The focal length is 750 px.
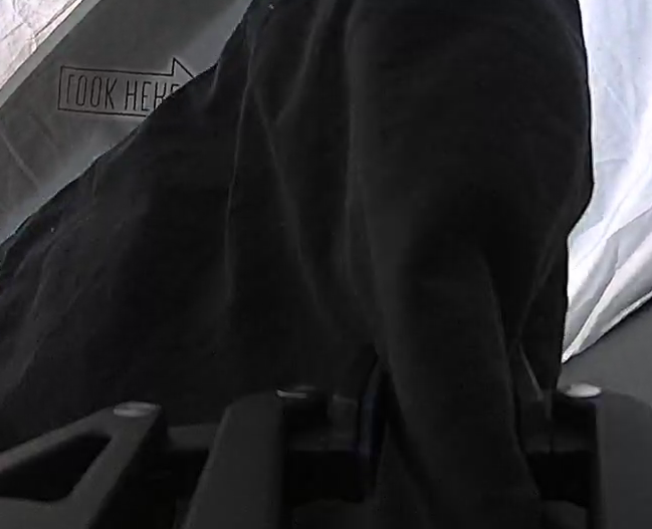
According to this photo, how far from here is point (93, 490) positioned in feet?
0.250

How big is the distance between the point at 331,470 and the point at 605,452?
38 mm

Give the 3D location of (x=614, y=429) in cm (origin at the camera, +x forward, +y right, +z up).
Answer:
(8.5, 3.4, -2.1)

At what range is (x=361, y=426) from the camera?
4.21 inches

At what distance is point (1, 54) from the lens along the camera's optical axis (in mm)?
648

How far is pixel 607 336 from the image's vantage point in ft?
2.262

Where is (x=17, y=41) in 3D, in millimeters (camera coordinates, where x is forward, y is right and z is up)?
(640, -296, 198)

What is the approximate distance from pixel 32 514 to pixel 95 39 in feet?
2.021

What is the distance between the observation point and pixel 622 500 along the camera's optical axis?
6.9 centimetres

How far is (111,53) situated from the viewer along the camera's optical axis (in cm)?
62.1

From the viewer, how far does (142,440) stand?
0.294ft

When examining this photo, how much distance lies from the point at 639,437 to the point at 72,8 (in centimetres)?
64.6

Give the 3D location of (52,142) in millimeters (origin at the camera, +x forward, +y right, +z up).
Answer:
(669, -261, 108)

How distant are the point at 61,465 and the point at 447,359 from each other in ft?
0.184

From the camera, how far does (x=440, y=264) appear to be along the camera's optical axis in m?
0.116

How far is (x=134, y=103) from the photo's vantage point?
64.1cm
